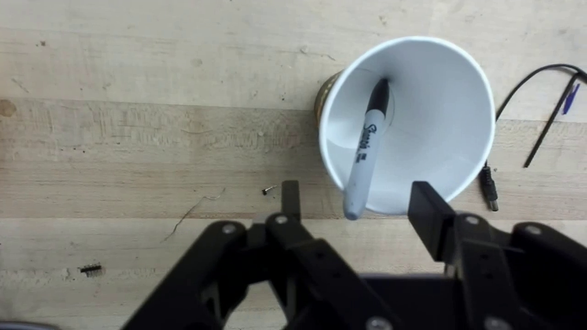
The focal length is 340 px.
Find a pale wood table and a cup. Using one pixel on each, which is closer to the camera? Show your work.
Pale wood table: at (138, 178), depth ~ 26.4 cm
Cup: at (451, 115), depth ~ 18.9 cm
Depths: 18.9 < 26.4
Answer: cup
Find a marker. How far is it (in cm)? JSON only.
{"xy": [366, 146], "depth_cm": 18.2}
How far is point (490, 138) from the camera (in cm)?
16.9
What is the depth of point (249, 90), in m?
0.255
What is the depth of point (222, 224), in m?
0.115
